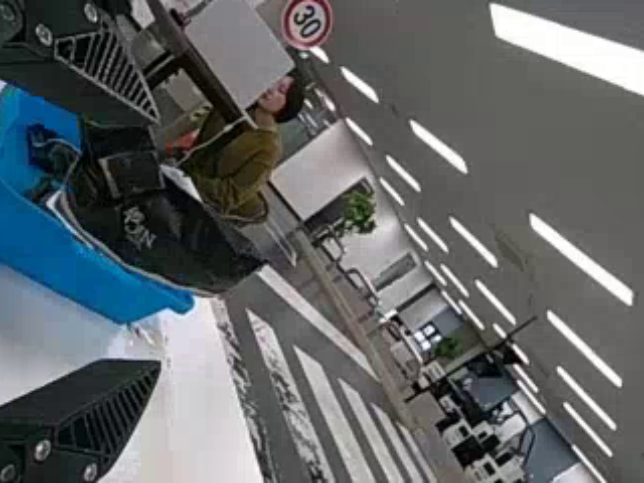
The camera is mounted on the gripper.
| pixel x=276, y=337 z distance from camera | 3.72 meters |
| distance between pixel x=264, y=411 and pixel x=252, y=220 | 1.14 meters |
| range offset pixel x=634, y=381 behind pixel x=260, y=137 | 3.13 meters |
